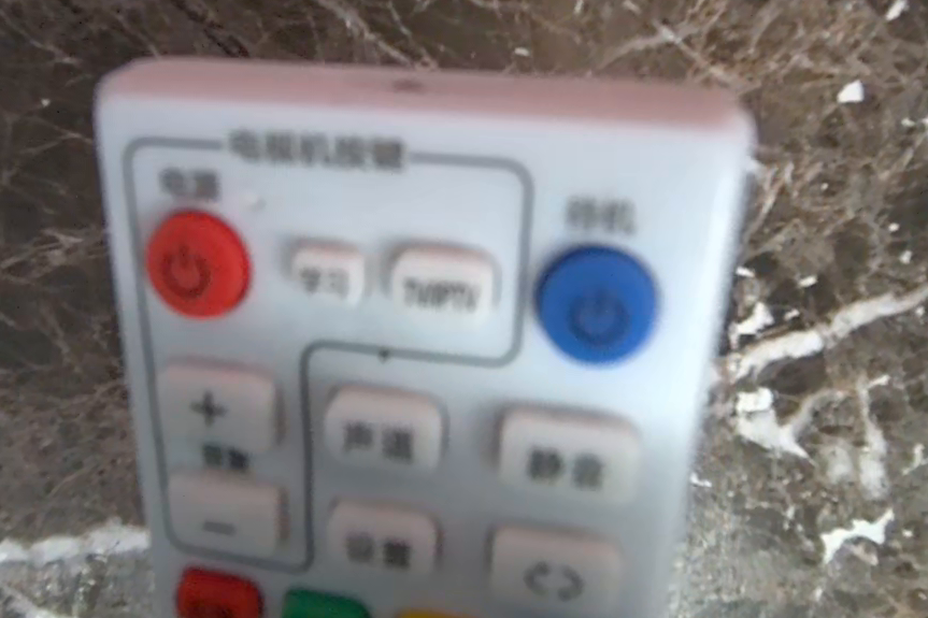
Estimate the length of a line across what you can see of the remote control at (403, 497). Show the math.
Real size: about 4.7 cm
Edges: (139, 484), (683, 511)
Size in pixels = sqrt((683 - 139)^2 + (511 - 484)^2) = 545 px
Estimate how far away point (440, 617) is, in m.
0.06
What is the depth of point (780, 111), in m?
0.16
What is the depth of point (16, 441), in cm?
13.3
